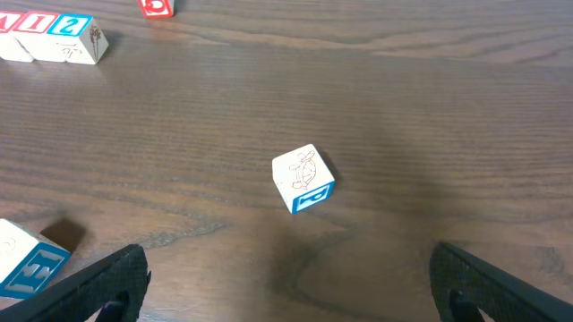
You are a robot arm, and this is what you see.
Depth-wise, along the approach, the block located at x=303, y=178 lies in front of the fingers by 9 cm.
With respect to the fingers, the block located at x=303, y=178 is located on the right.
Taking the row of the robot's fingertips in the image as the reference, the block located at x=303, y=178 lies above it.
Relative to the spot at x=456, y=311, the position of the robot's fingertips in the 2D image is higher.
